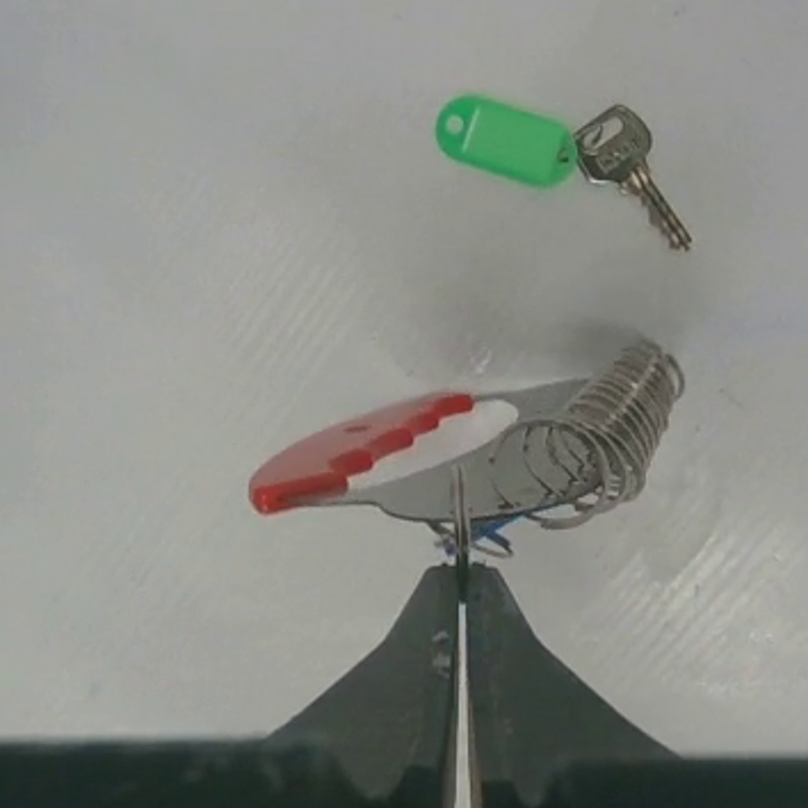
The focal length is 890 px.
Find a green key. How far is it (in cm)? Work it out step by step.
Pixel: (501, 138)
Opposite edges: (438, 118), (574, 163)
Span in pixels = √((574 − 438)² + (163 − 118)²) = 143 px
Actual span ≈ 4.8 cm
Depth = focal length × actual span ÷ span in pixels = 890 × 4.8 ÷ 143 = 29.9 cm
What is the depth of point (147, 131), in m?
0.310
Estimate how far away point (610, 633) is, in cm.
30.7
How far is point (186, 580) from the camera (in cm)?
32.2
